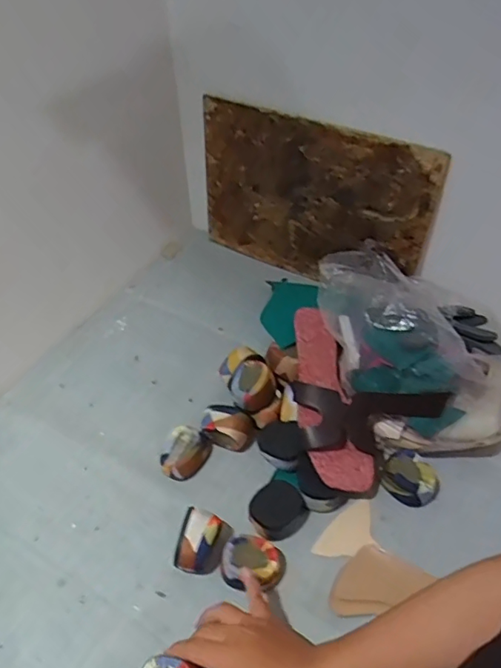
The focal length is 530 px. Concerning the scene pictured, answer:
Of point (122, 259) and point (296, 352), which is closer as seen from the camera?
point (296, 352)

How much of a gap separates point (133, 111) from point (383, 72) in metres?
0.46

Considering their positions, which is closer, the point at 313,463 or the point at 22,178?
the point at 313,463

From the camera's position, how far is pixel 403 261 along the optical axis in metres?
0.77

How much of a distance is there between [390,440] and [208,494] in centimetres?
22.6

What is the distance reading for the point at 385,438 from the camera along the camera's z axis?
0.64 meters

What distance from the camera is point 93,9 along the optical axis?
2.438 ft

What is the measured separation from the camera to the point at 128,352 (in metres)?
0.80

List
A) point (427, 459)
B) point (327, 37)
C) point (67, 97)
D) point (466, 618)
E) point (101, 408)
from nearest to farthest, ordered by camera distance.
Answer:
point (466, 618) < point (327, 37) < point (427, 459) < point (101, 408) < point (67, 97)

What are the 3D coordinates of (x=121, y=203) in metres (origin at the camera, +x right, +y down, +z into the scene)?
(-0.217, -0.221, 0.901)

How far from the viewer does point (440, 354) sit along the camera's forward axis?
56.7cm

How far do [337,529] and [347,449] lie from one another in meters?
0.09

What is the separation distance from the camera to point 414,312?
22.71 inches

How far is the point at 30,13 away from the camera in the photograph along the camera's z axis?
2.462ft

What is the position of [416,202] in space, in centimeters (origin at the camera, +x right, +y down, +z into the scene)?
(21.8, -17.3, 70.0)

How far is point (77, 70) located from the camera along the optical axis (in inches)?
31.41

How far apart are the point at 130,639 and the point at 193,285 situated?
531mm

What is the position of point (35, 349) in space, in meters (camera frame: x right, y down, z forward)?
(-0.312, 0.023, 0.772)

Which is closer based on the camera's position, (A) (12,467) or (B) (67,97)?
(A) (12,467)

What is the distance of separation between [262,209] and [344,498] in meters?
0.47

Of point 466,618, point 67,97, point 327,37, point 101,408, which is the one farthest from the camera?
point 67,97

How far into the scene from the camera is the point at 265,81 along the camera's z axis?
28.09 inches

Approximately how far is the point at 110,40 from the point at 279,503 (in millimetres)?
681
